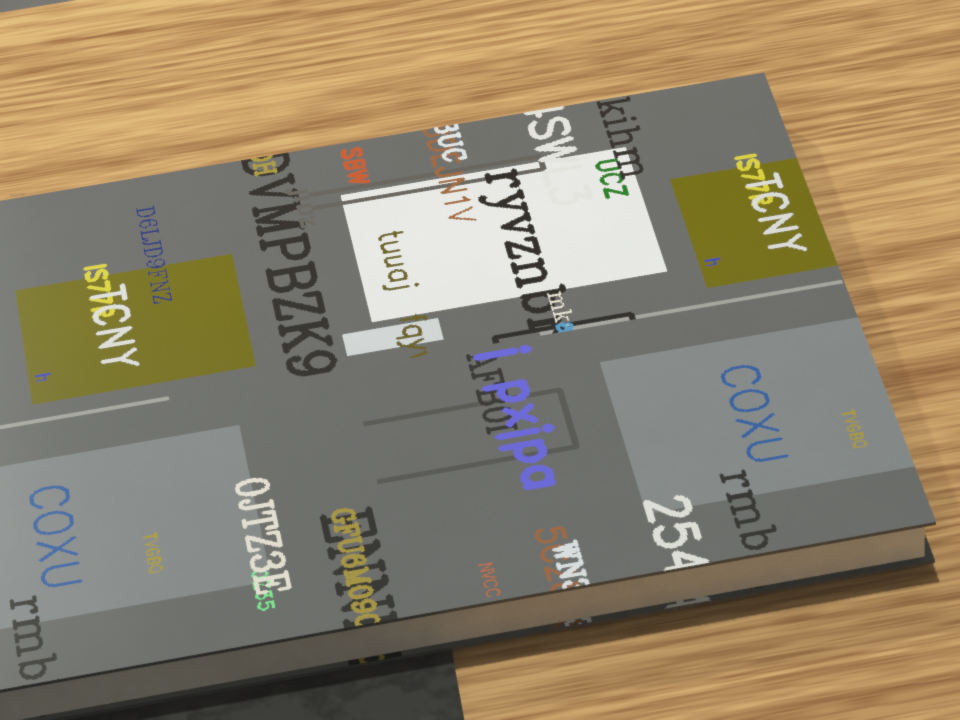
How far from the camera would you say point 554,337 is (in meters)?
0.890

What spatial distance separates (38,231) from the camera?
927 millimetres

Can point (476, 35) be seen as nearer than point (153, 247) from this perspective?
No

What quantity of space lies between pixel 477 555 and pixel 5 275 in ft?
0.483

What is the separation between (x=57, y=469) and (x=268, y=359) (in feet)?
0.184

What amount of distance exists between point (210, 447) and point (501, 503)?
0.068 m

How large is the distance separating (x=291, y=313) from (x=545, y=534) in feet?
0.308

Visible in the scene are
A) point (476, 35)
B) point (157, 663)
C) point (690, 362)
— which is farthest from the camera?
point (476, 35)

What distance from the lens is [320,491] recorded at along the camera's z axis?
859 millimetres

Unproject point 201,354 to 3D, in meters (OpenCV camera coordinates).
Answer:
(-0.064, -0.001, 0.893)

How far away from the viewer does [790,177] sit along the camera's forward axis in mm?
925

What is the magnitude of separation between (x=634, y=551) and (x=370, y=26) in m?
0.212

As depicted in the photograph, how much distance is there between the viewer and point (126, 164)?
966mm

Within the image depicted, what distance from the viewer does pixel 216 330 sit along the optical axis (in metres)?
0.898

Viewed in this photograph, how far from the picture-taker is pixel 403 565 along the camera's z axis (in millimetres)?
841

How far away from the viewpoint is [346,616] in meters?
0.831

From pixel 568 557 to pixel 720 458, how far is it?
0.144 ft

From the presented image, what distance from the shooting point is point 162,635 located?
2.724ft

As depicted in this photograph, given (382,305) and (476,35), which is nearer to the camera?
(382,305)

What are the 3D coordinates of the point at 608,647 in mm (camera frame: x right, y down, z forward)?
(28, 62, 840)

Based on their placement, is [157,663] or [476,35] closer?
[157,663]

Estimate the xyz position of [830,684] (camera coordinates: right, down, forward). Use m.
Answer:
(0.074, 0.069, 0.828)

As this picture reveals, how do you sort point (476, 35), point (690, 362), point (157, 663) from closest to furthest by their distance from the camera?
point (157, 663) < point (690, 362) < point (476, 35)
